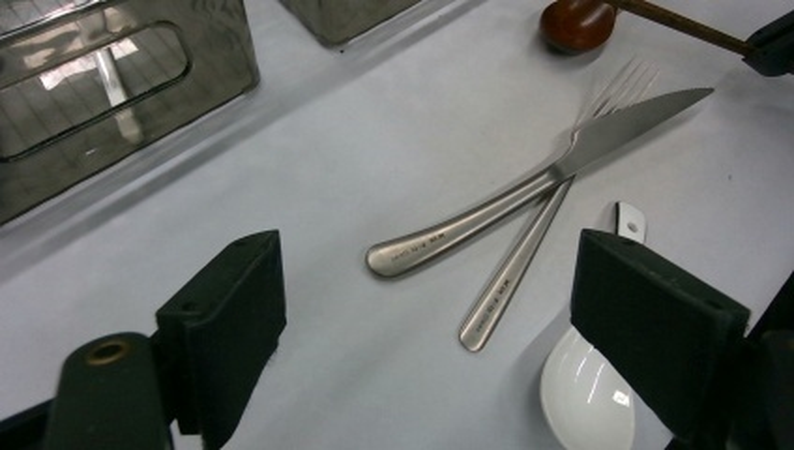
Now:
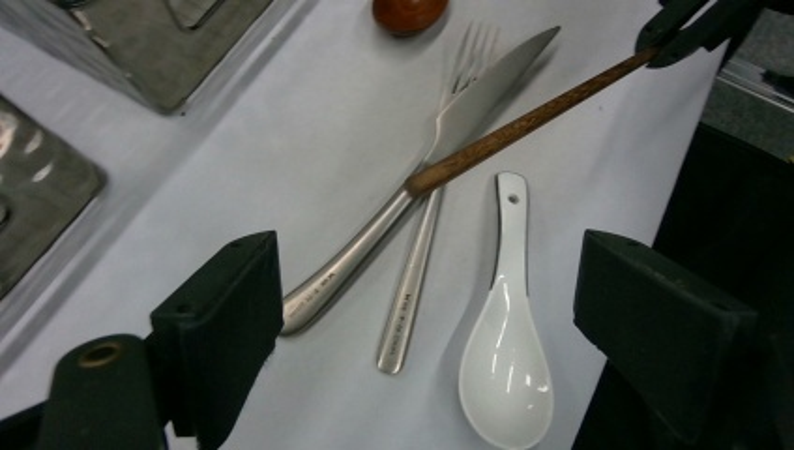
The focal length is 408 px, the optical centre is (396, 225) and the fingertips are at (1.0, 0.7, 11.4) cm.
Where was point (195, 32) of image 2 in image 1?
out of view
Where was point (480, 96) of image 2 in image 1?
[619, 127]
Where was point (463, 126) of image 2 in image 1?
[596, 148]
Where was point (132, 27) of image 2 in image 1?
out of view
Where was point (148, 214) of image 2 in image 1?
[285, 125]
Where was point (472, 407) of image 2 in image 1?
[551, 409]
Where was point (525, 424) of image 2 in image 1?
[604, 438]
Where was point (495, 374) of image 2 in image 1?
[578, 381]
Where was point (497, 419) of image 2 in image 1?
[575, 427]
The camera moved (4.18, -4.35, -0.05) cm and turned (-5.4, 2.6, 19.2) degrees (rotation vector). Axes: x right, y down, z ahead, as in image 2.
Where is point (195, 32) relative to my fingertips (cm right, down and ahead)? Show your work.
Same point in image 1: out of view, so can't triangulate
Depth by eye: about 20.8 cm
Right of the camera: about -10.4 cm
Down from the camera: about -9.9 cm
Offset = (right, down, depth) - fingertips = (-10.4, -9.9, 20.8) - (1.0, 0.7, 11.4) = (-11.4, -10.6, 9.4) cm
Between the fingers? no
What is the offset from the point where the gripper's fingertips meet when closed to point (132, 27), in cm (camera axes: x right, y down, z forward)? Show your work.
Same point in image 1: out of view, so can't triangulate
Depth by eye: about 17.4 cm
Right of the camera: about -11.4 cm
Down from the camera: about -8.6 cm
Offset = (right, down, depth) - fingertips = (-11.4, -8.6, 17.4) - (1.0, 0.7, 11.4) = (-12.4, -9.3, 6.0) cm
Between the fingers? no
